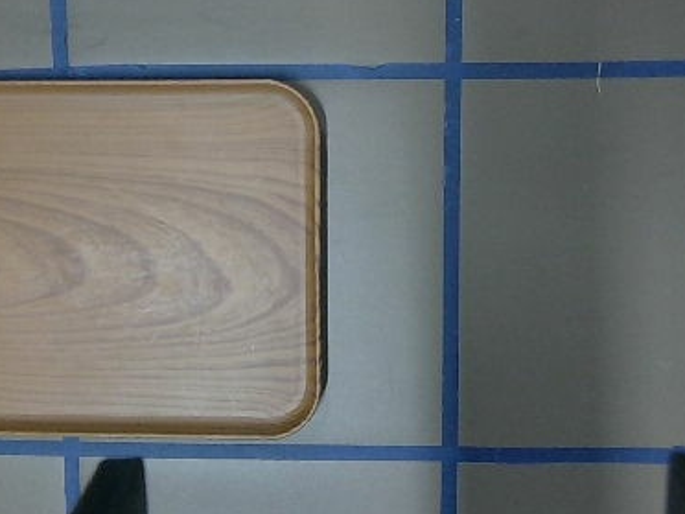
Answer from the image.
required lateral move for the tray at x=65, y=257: left
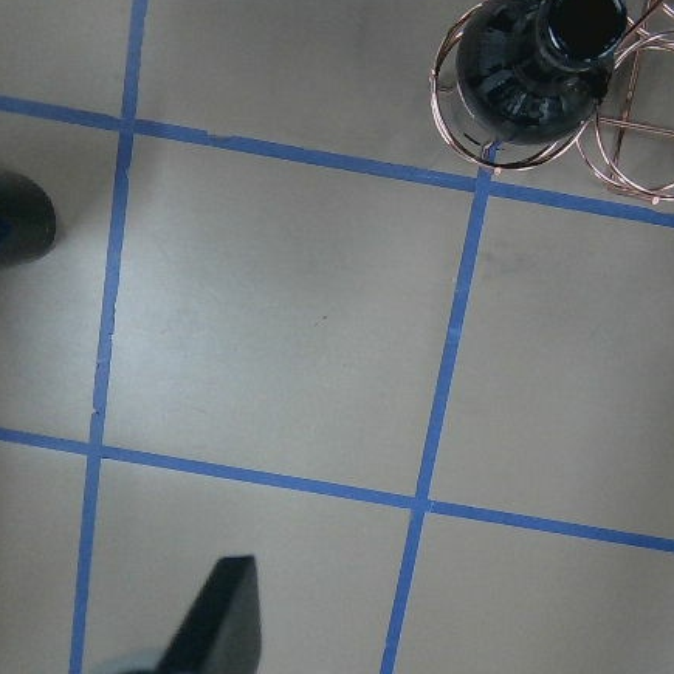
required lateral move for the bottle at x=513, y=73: right
